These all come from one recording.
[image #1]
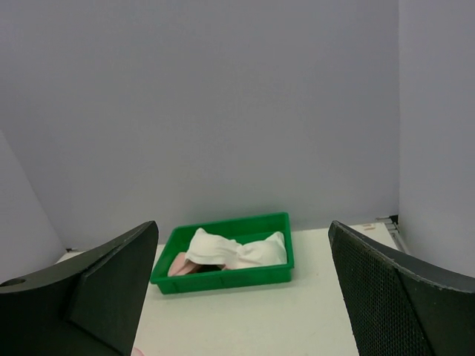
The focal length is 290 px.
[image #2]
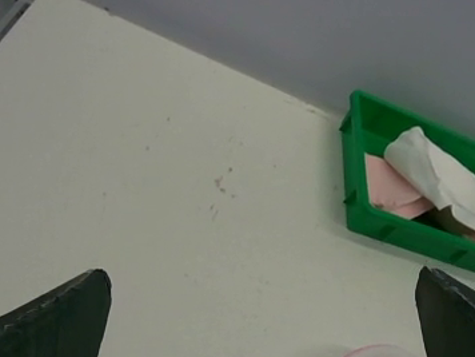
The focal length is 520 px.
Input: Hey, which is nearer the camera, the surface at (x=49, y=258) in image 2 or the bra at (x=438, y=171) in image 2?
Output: surface at (x=49, y=258) in image 2
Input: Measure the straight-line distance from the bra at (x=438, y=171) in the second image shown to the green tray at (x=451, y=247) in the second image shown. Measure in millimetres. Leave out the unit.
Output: 107
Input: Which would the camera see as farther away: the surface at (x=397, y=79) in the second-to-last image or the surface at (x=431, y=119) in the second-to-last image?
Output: surface at (x=397, y=79) in the second-to-last image
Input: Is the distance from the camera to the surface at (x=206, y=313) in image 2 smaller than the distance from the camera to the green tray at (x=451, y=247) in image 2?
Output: Yep
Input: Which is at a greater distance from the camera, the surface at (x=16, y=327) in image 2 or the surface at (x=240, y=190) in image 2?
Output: surface at (x=240, y=190) in image 2
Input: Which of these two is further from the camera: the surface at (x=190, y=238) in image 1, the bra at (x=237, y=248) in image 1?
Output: surface at (x=190, y=238) in image 1
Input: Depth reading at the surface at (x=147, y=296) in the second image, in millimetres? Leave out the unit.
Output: 526
